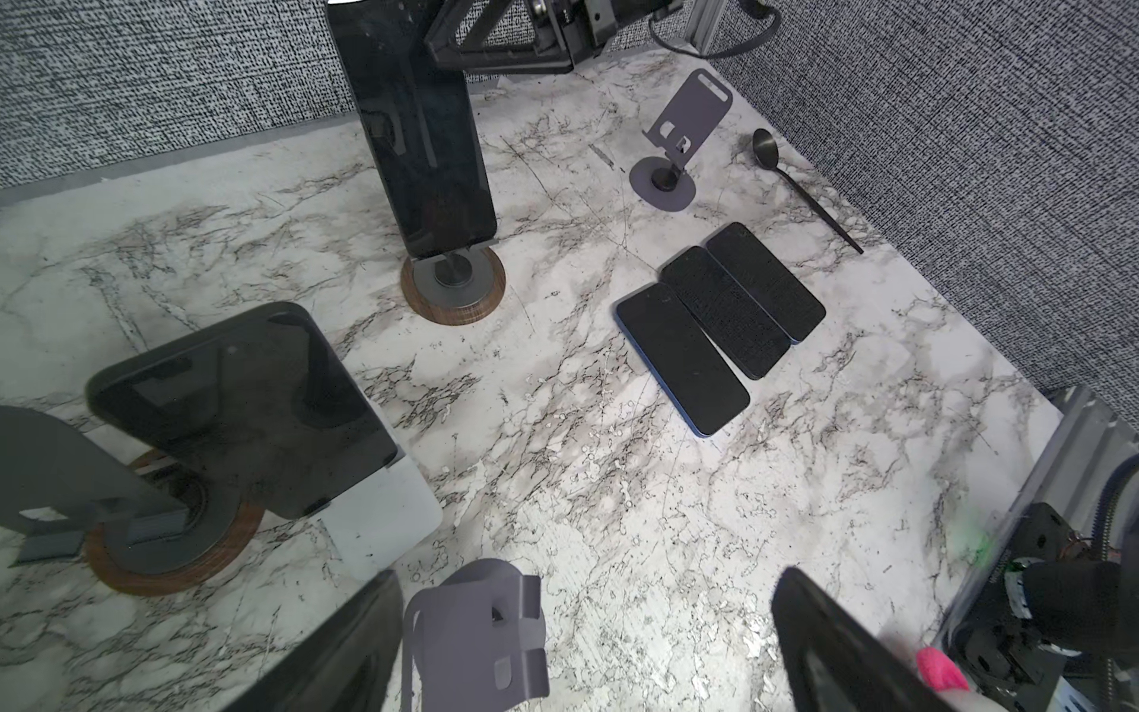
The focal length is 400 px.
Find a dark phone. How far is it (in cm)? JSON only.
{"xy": [694, 374], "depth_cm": 38.0}
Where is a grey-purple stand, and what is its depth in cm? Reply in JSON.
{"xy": [697, 107], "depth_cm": 41.8}
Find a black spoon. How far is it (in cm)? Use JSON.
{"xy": [765, 149], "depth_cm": 53.8}
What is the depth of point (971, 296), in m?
0.55
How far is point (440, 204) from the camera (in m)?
0.30
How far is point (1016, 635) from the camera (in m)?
0.34
